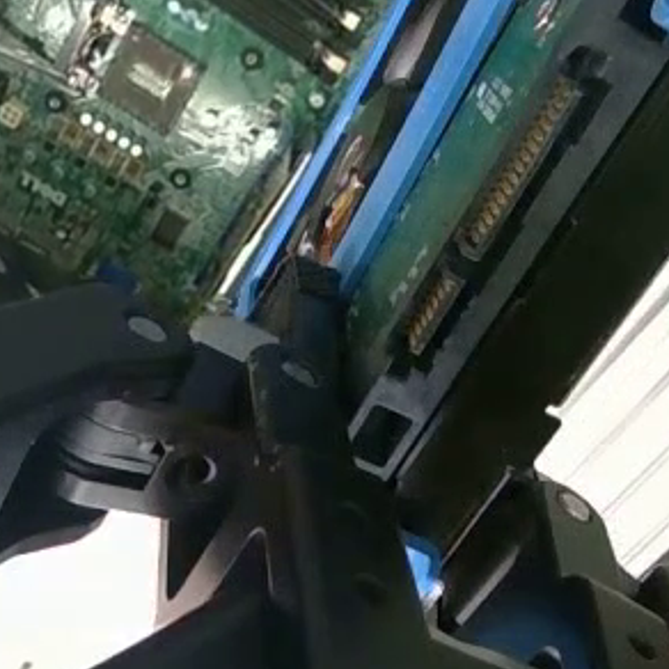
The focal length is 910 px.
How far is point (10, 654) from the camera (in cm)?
71.7
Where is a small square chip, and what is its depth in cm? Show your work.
Position in the image: (152, 81)
Edge pixels: (113, 57), (186, 100)
Span in pixels = √((186 − 113)² + (100 − 57)²) = 85 px
Real span ≈ 4.1 cm
Distance = focal length × real span ÷ span in pixels = 910 × 4.1 ÷ 85 = 43.9 cm
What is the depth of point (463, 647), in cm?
9.2
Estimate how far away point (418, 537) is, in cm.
13.3
